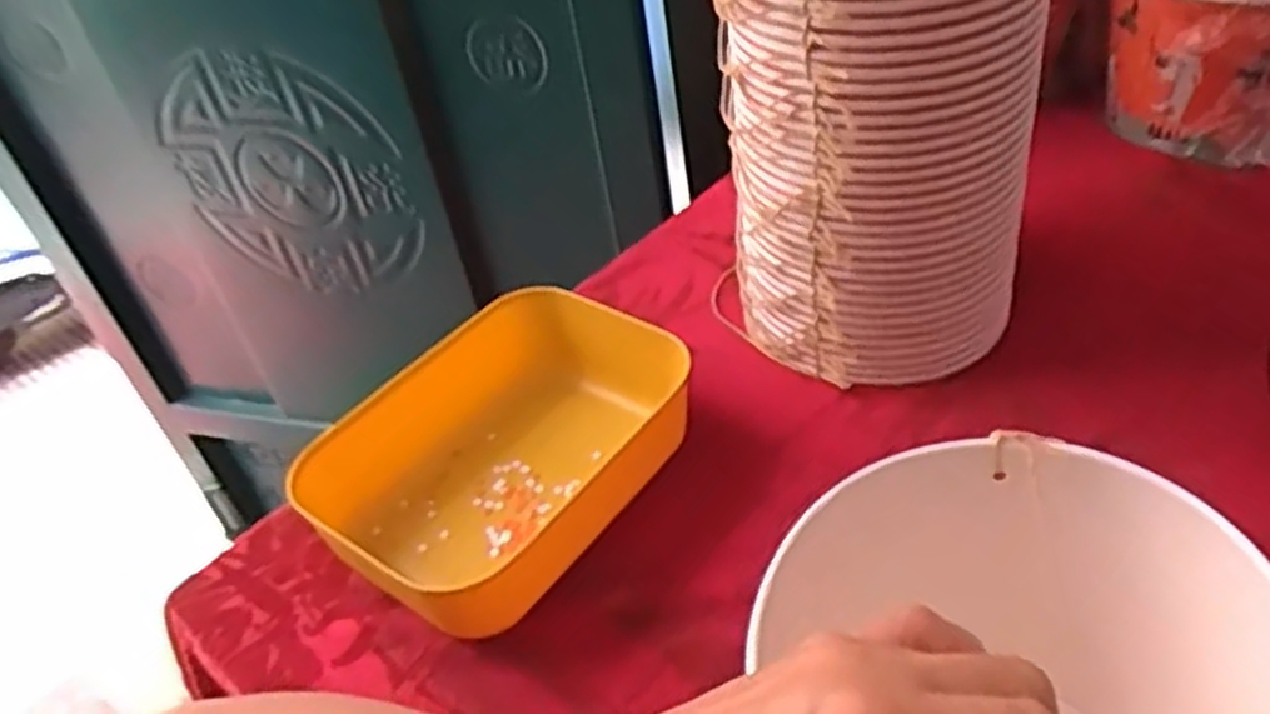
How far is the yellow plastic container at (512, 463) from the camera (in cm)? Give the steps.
Endpoints: (634, 318), (369, 583)
Real size ≈ 20.1 cm
Apparent size = √((634 − 369)² + (583 − 318)²) = 375 px
Focal length ≈ 940 px
Depth = focal length × real size / apparent size = 940 × 20.1 / 375 = 50.4 cm
